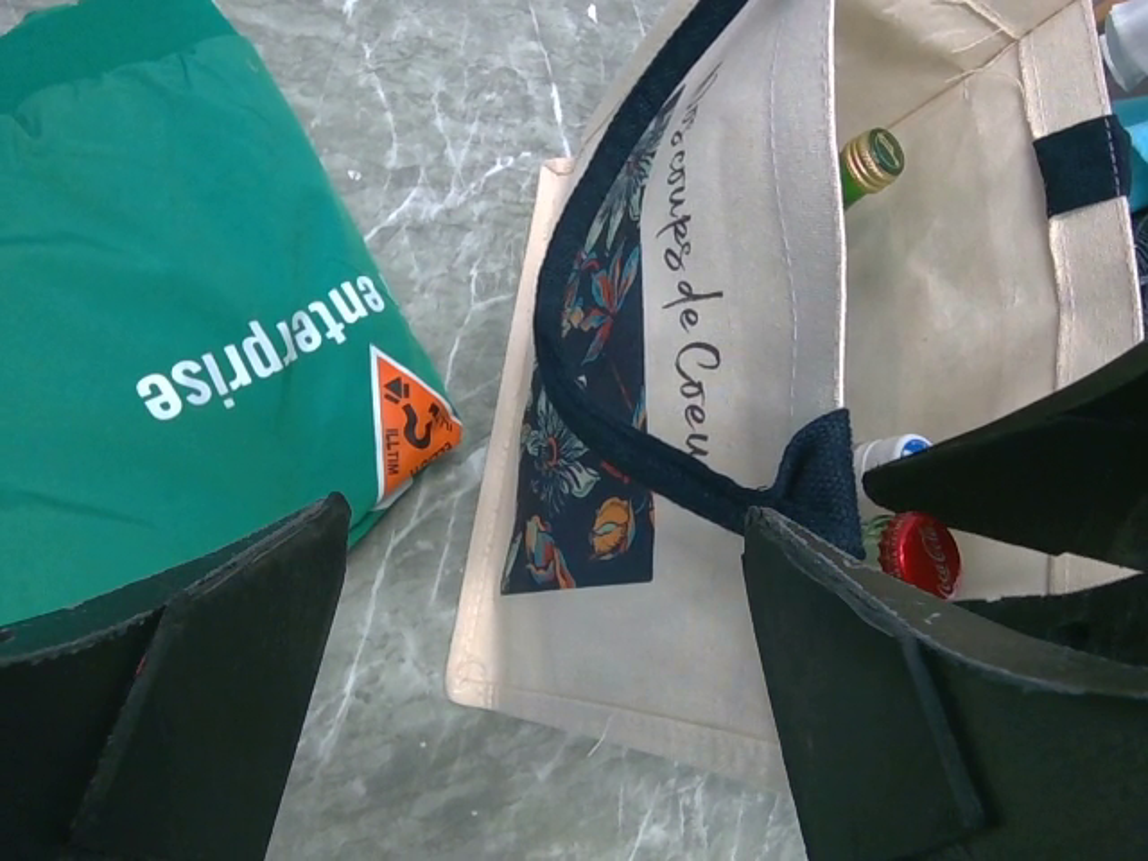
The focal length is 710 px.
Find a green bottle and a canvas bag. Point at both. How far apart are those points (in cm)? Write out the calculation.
Green bottle: at (870, 156), depth ≈ 33.1 cm
Canvas bag: at (987, 291), depth ≈ 32.0 cm
Gap across the image ≈ 8.2 cm
Depth gap = 33.1 − 32.0 = 1.1 cm
Distance = √(gap across the image² + depth gap²) = √(8.2² + 1.1²) = 8.3 cm
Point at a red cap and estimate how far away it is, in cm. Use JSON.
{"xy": [919, 547], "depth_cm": 18.8}
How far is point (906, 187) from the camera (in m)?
0.362
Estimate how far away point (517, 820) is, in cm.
36.2
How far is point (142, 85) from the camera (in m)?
0.304
